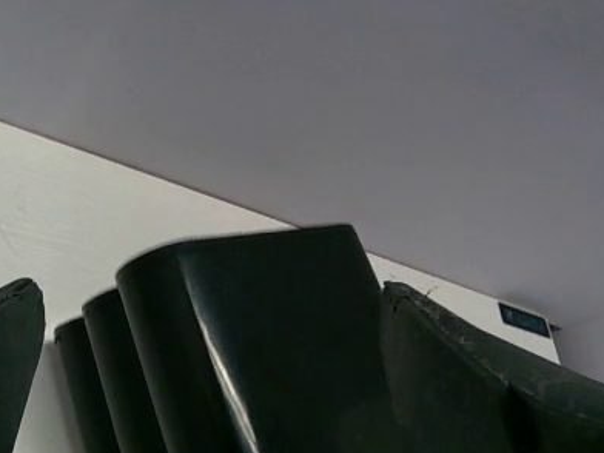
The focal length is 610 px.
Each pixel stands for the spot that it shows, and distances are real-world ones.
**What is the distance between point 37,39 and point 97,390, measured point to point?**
Roughly 268 millimeters.

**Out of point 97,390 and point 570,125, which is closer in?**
Point 97,390.

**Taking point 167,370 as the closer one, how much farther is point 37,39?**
Roughly 114 millimeters.

